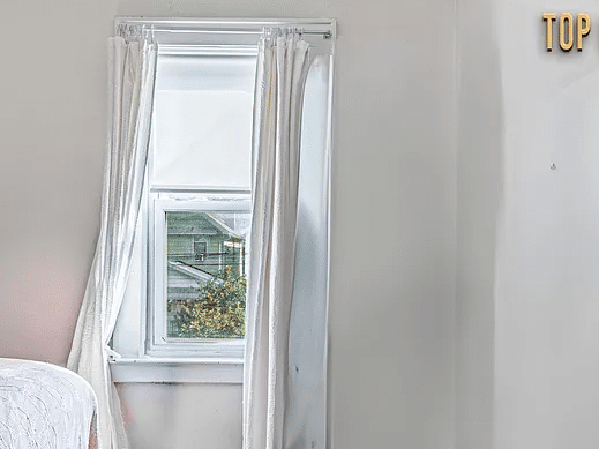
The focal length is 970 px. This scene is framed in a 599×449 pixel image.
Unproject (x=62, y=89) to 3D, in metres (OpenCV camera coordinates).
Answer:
(-0.98, -0.56, 3.98)

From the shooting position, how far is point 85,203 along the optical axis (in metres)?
4.00

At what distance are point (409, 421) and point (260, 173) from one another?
3.92 ft

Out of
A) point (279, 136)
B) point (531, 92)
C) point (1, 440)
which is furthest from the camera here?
point (279, 136)

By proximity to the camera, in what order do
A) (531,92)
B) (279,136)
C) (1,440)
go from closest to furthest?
(1,440)
(531,92)
(279,136)

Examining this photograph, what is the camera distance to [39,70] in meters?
3.97

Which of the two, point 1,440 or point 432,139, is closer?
point 1,440

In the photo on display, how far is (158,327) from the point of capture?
4166 mm

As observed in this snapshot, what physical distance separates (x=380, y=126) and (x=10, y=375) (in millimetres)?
1867

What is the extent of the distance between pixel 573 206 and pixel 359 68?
169 centimetres

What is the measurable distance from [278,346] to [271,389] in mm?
168

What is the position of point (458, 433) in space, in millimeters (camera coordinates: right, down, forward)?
(628, 839, 4025)

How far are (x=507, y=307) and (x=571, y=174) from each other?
0.74 meters

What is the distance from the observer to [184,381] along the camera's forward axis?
406 centimetres

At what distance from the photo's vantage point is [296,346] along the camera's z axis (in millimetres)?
4073

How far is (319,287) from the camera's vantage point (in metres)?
4.07

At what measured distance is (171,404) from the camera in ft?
13.3

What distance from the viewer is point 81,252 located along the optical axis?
3998mm

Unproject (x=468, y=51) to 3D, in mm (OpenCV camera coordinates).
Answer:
(633, -661, 3882)

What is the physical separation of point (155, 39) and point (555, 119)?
1.84m

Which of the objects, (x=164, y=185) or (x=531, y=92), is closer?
(x=531, y=92)

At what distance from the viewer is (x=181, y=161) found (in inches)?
165

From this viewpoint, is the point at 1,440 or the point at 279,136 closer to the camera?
the point at 1,440
